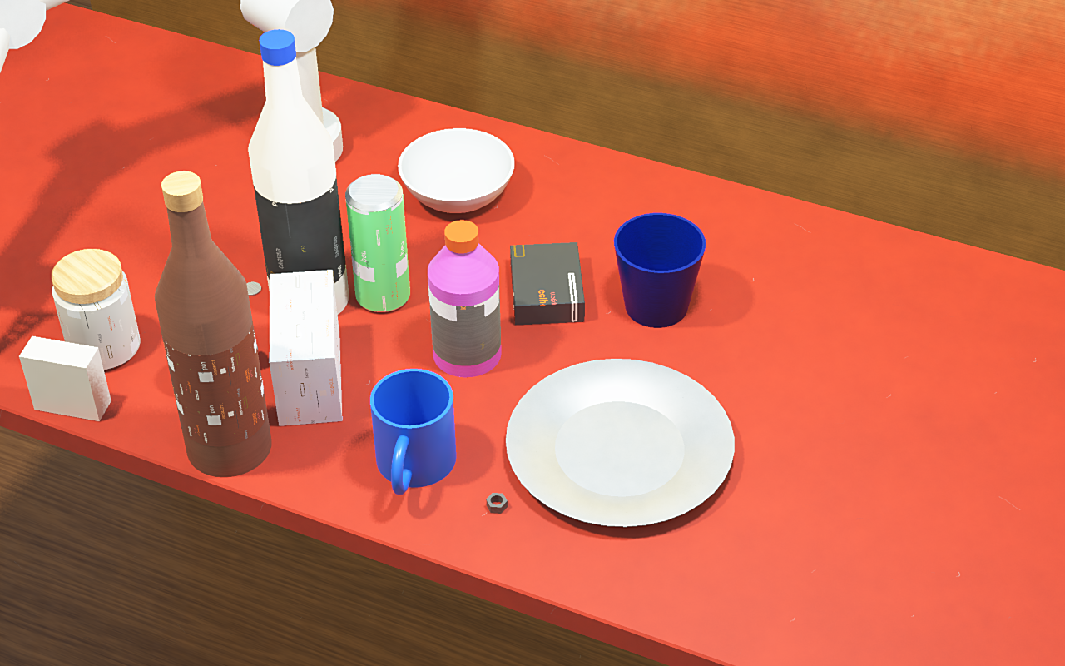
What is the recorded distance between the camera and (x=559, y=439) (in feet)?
5.283

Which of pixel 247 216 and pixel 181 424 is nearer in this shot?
pixel 181 424

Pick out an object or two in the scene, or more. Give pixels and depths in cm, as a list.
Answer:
- jar (96, 305): 162.7 cm
- bowl (456, 169): 188.7 cm

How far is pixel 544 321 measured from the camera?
172.2 centimetres

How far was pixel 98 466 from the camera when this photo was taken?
8.930 ft

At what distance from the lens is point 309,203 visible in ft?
5.343

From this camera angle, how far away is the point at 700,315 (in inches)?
68.18

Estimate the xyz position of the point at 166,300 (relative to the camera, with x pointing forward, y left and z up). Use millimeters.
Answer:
(1460, 297, 26)

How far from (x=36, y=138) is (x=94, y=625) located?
2.751 feet

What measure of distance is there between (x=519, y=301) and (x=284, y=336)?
0.783ft

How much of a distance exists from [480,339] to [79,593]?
114.0 centimetres

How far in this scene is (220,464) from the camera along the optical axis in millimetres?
1575

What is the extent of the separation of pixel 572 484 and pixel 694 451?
0.373 ft

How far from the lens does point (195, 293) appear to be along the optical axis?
57.05 inches

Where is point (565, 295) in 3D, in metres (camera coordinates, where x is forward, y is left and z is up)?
(1.714, -0.031, 0.035)

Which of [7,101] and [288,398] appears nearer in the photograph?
[288,398]

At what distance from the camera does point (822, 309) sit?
68.35 inches

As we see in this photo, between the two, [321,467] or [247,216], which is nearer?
[321,467]
